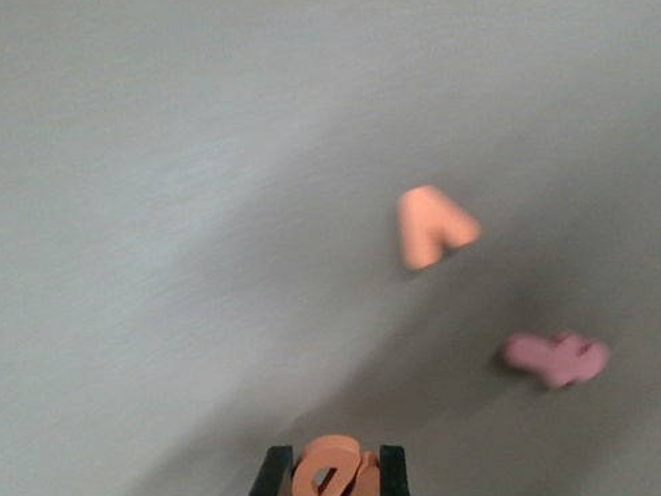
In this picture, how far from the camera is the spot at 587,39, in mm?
174mm
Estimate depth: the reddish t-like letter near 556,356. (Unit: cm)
17.1cm
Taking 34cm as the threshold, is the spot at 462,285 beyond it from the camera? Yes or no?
No
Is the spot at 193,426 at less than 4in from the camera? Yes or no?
No
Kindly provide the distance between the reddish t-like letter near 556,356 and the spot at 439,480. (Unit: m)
0.060m
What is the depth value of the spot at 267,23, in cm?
17.4cm
